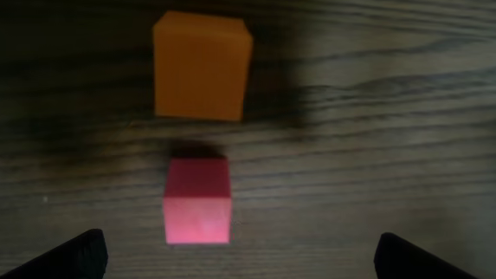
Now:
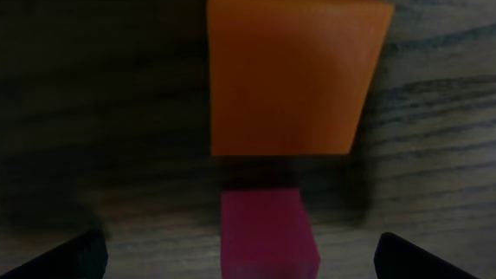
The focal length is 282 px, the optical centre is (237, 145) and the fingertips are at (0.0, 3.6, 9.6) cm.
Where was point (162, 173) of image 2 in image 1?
[126, 141]
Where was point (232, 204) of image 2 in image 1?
[177, 166]
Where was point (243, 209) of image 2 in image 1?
[184, 169]
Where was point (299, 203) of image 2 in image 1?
[224, 167]
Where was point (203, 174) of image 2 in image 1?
[157, 143]
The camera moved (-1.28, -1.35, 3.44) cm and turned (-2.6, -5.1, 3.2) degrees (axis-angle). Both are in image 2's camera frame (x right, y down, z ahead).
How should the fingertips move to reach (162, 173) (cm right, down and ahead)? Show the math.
In image 1: (126, 141)
Lens distortion: small
With the camera's turn undone = (126, 141) rotated by (2.6, 5.1, -3.2) degrees = (154, 134)
Disparity in y = 134 - 173 = -39 px
Pixels from centre = 134 - 145 = -11 px
Depth = (focal length × move down - pixels from centre × move ahead) / disparity = (282 × (-1.35) - (-11) × 3.44) / (-39) = (-380.7 - (-37.84)) / (-39) = -342.86 / (-39) = 8.8 cm
Right of the camera = (x - centre x) × depth / focal length = (162 - 237) × 8.8 / 282 = -2.3 cm
Down from the camera = (y - centre y) × depth / focal length = (173 - 145) × 8.8 / 282 = 0.9 cm
From the fingertips = (right, down, depth) - fingertips = (-2.3, 0.9, 8.8) - (0.0, 3.6, 9.6) = (-2.3, -2.7, -0.8) cm
Would the fingertips close on that exact spot? no
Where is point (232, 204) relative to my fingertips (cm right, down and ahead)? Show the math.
In image 1: (177, 166)
Lens distortion: small
With the camera's turn undone = (177, 166) rotated by (2.6, 5.1, -3.2) degrees = (204, 156)
Disparity in y = 156 - 204 = -48 px
Pixels from centre = 156 - 145 = 11 px
Depth = (focal length × move down - pixels from centre × move ahead) / disparity = (282 × (-1.35) - 11 × 3.44) / (-48) = (-380.7 - 37.84) / (-48) = -418.54 / (-48) = 8.7 cm
Right of the camera = (x - centre x) × depth / focal length = (232 - 237) × 8.7 / 282 = -0.2 cm
Down from the camera = (y - centre y) × depth / focal length = (204 - 145) × 8.7 / 282 = 1.8 cm
From the fingertips = (right, down, depth) - fingertips = (-0.2, 1.8, 8.7) - (0.0, 3.6, 9.6) = (-0.2, -1.8, -0.9) cm
Would the fingertips close on that exact spot? no
